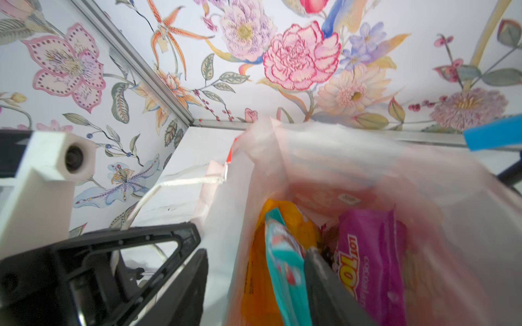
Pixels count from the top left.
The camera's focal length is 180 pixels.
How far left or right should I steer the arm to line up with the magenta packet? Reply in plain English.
Seen from the wrist camera, the magenta packet is offset from the fingertips by 11.0 cm to the right.
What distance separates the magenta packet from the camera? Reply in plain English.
In camera coordinates, the magenta packet has a depth of 16.9 cm.
